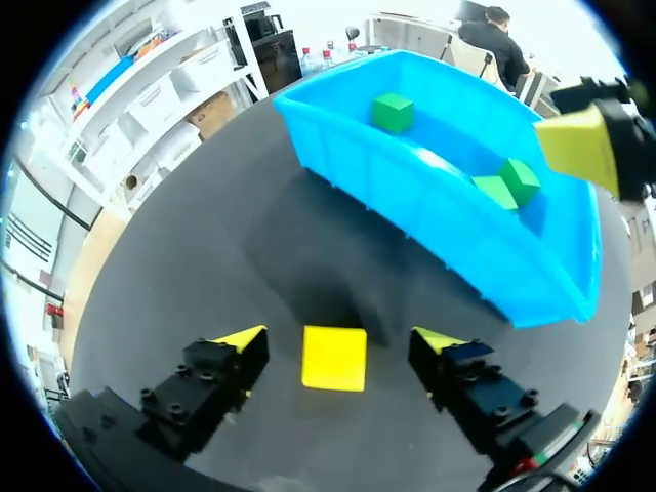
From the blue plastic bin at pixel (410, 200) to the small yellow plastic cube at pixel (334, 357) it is 3.6 inches.
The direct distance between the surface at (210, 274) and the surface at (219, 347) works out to 3.8 inches.
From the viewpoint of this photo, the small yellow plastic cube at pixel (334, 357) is 3.8 inches away.
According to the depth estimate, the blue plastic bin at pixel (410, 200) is 4.4 inches from the camera.
